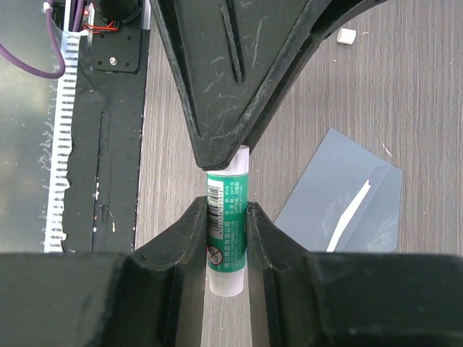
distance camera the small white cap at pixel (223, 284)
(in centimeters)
13.7 cm.
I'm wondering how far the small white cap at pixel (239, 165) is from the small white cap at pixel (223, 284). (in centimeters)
5.9 cm.
